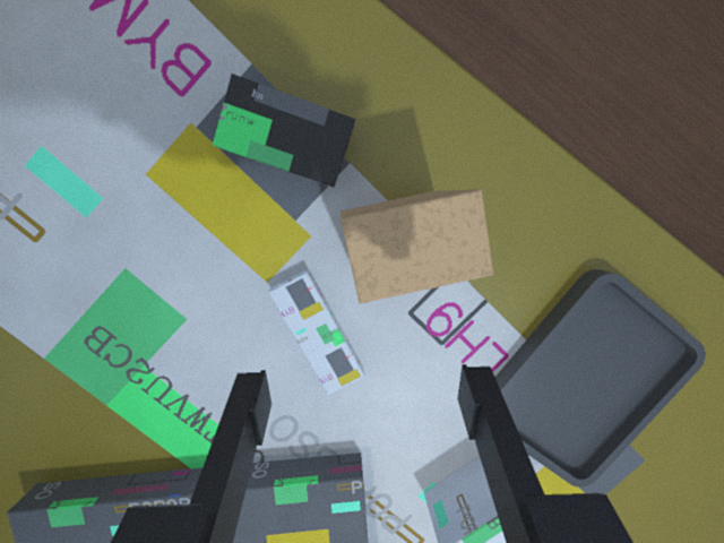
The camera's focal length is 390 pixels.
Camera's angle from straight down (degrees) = 12
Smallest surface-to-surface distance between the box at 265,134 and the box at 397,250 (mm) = 15
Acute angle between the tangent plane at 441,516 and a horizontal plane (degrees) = 90
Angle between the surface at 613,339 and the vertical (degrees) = 90
